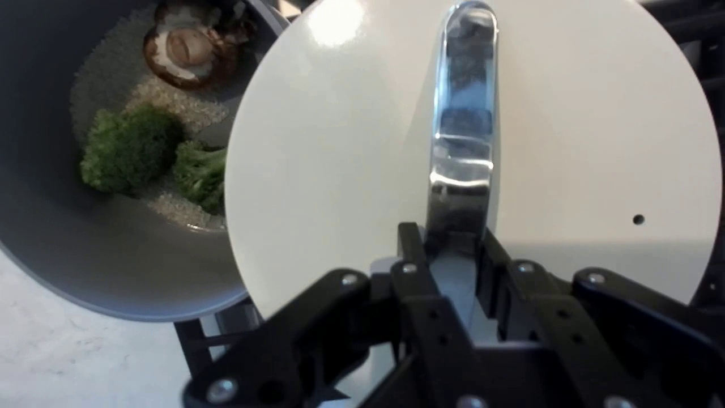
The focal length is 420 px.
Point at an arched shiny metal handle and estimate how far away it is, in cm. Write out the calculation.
Location: (467, 83)
Edges: (434, 119), (496, 124)
Size in the image = √((496 - 434)² + (124 - 119)²) = 62 px
Physical size ≈ 2.3 cm
Distance = focal length × physical size / size in the image = 420 × 2.3 / 62 = 15.6 cm
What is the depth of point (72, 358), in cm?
44.4
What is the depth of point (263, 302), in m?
0.195
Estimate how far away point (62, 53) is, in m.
0.276
